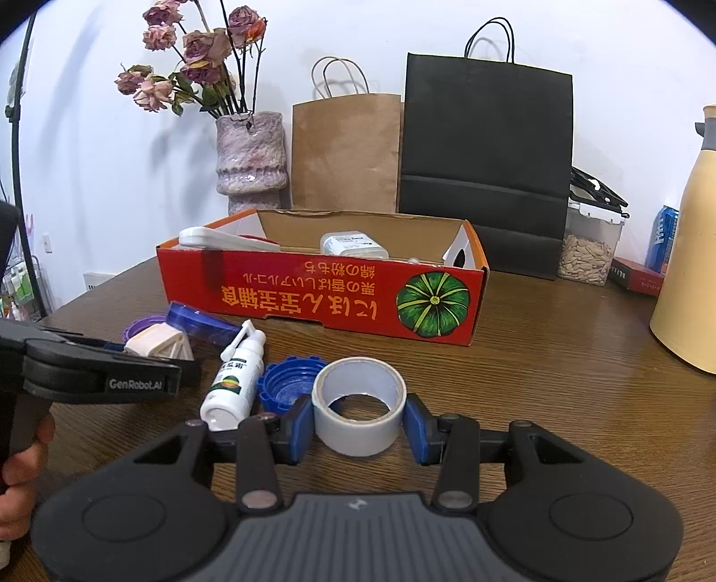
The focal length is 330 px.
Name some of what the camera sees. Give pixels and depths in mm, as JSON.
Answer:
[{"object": "ribbed mottled pink vase", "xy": [251, 157], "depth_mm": 483}, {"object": "brown paper bag", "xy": [347, 152], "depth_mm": 490}, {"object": "matte black paper bag", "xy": [488, 152], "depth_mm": 396}]

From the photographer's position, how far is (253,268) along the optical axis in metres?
0.279

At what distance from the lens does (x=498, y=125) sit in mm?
374

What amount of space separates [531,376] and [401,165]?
1.133 feet

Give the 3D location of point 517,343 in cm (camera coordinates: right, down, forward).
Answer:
(14.4, 1.8, 28.0)

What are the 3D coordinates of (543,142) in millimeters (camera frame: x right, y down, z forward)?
(257, -252, 360)

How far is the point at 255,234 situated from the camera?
0.479 m

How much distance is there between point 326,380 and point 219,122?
1.755 ft

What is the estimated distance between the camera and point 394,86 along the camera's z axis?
47.1 cm

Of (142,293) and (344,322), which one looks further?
(142,293)

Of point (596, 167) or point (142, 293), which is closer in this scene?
point (142, 293)

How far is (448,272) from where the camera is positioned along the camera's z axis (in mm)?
243

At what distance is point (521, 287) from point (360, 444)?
36.3 centimetres

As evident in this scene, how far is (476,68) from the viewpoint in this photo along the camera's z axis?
1.137ft

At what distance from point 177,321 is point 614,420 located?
331 mm

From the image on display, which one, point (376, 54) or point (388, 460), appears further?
point (376, 54)

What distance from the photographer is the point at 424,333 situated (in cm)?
27.4

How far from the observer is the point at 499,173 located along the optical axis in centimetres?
40.3
